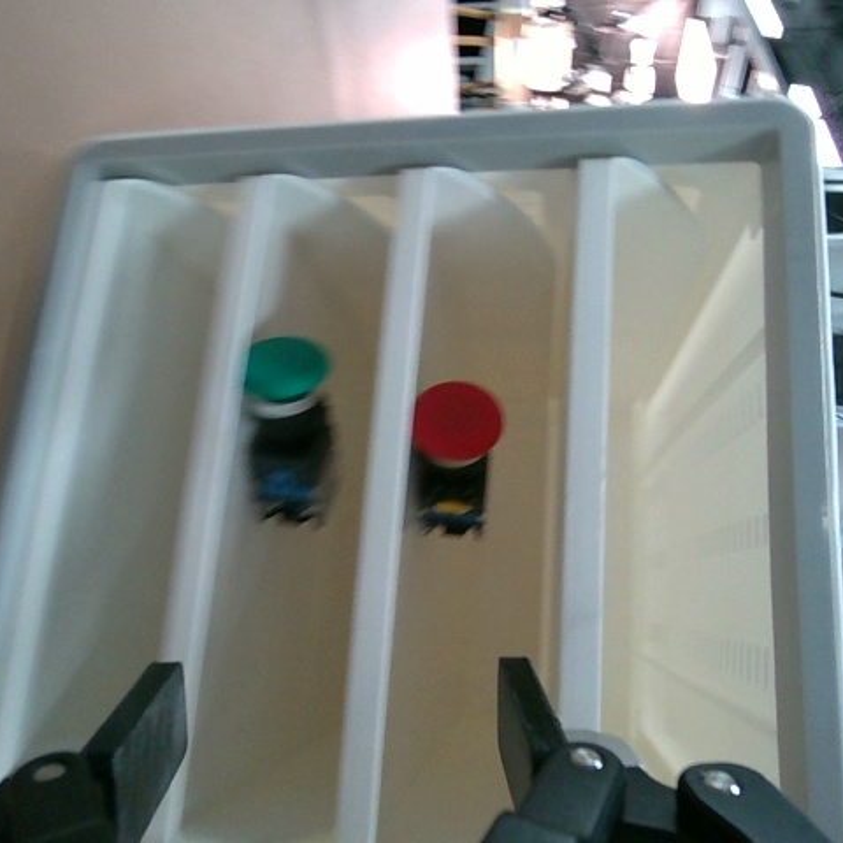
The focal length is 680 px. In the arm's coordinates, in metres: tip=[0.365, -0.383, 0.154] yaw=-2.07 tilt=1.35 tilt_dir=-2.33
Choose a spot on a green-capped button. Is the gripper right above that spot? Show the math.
Green-capped button: at (287, 373)
Where the gripper would land: left of the picture
Gap right in the picture ≈ 0.111 m
Gap up in the picture ≈ 0.048 m
Picture right, in the arm's axes = (cos(yaw), sin(yaw)) = (cos(-2.07), sin(-2.07)) = (-0.479, -0.878)
Picture up, in the arm's axes = (-sin(yaw), cos(yaw)) = (0.878, -0.479)
Move = gap right × picture right + gap up × picture up = 0.111 × (-0.479, -0.878) + 0.048 × (0.878, -0.479) = (-0.011, -0.120) m
Goal = tip + move = (0.365, -0.383) + (-0.011, -0.120) = (0.354, -0.503) m
Distance to move = √((-0.011)² + (-0.120)²) = 0.121 m
Lined up (within 0.02 m)? 0.121 ≥ 0.02, so no
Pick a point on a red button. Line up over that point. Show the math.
Red button: at (453, 427)
Where the gripper would land: left of the picture
Gap right in the picture ≈ 0.124 m
Gap up in the picture ≈ 0.024 m
Picture right, in the arm's axes = (cos(yaw), sin(yaw)) = (cos(-2.07), sin(-2.07)) = (-0.479, -0.878)
Picture up, in the arm's axes = (-sin(yaw), cos(yaw)) = (0.878, -0.479)
Move = gap right × picture right + gap up × picture up = 0.124 × (-0.479, -0.878) + 0.024 × (0.878, -0.479) = (-0.038, -0.120) m
Goal = tip + move = (0.365, -0.383) + (-0.038, -0.120) = (0.327, -0.503) m
Distance to move = √((-0.038)² + (-0.120)²) = 0.126 m
Lined up to begin with (within 0.02 m)? 0.126 ≥ 0.02, so no
